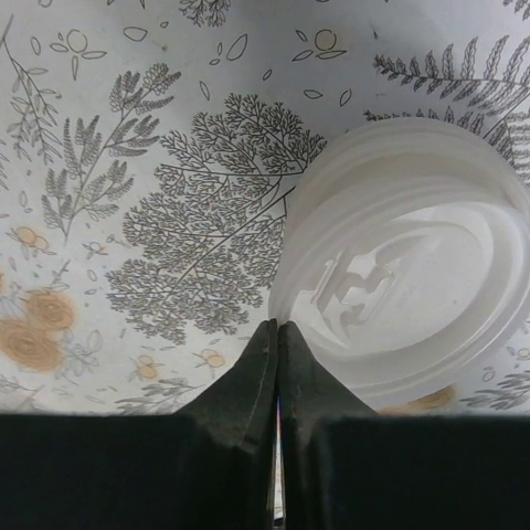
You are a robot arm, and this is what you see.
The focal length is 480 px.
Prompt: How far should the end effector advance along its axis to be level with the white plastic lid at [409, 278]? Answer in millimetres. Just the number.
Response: 14

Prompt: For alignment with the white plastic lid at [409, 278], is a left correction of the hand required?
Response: no

